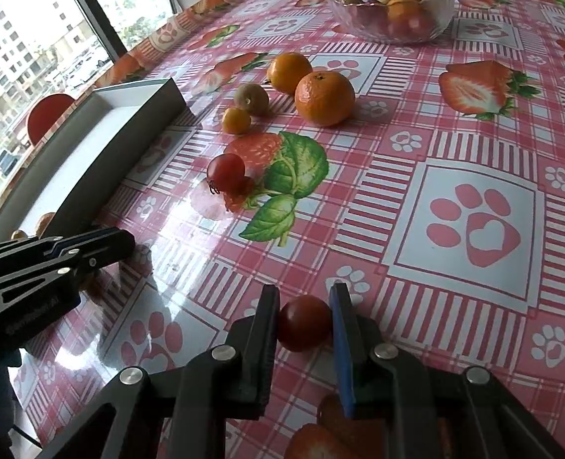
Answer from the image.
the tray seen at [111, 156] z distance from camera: 22.5 cm
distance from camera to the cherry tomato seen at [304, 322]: 10.5 cm
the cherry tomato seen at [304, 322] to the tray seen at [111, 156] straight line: 21.6 cm
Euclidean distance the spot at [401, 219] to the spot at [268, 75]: 15.5 cm
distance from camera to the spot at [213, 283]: 15.4 cm
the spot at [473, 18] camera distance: 22.7 cm
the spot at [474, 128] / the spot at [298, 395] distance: 17.3 cm
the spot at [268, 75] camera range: 21.7 cm
